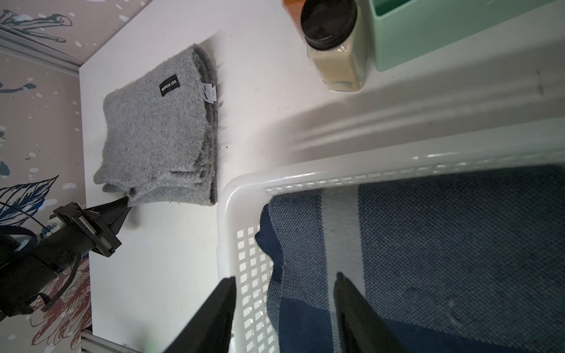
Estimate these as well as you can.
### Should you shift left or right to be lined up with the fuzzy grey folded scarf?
left

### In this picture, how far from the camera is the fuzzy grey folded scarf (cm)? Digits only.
34.7

